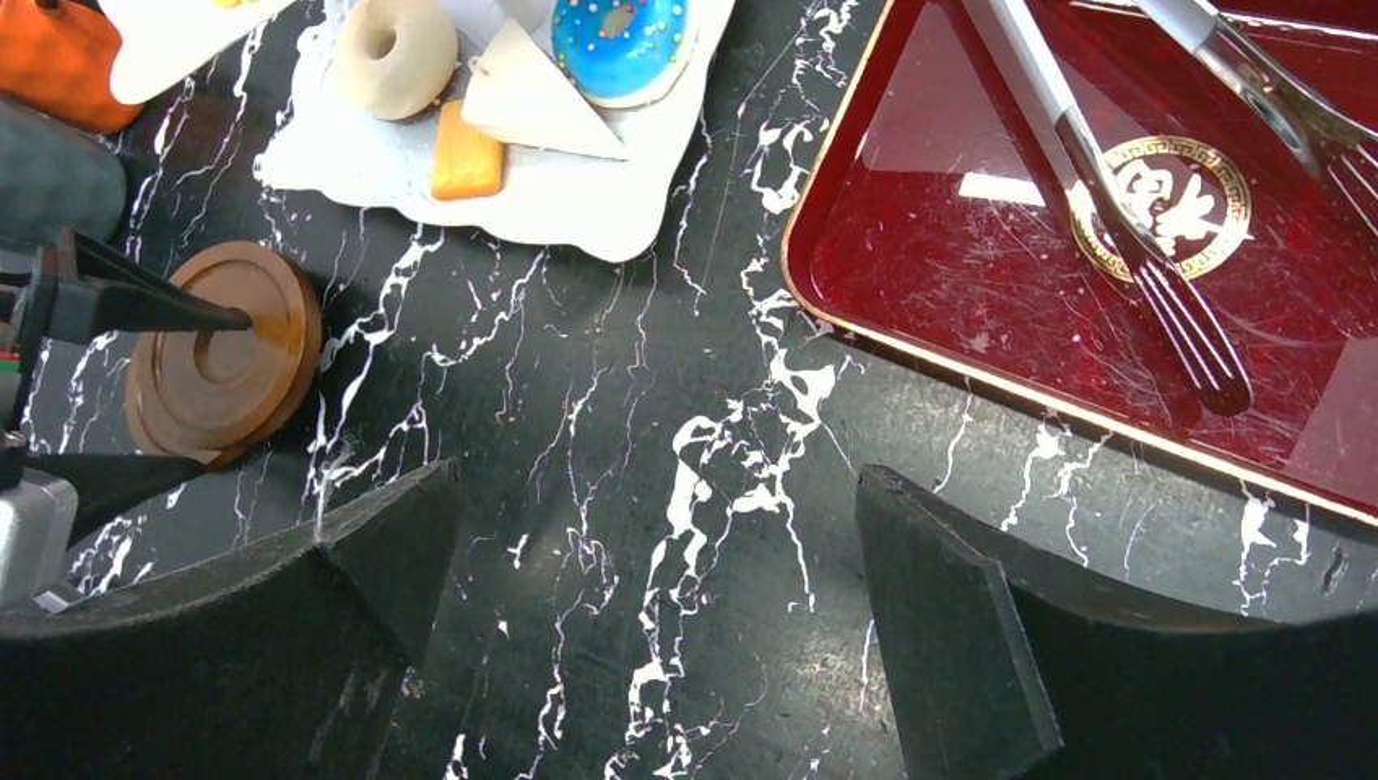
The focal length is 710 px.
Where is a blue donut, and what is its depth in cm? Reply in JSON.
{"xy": [626, 41], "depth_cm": 30.1}
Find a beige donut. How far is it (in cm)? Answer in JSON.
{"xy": [390, 52], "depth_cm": 35.0}
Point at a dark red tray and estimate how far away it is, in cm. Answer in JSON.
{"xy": [977, 260], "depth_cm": 26.9}
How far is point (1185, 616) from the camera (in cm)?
6.5
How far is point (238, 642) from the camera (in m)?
0.075
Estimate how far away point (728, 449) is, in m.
0.294
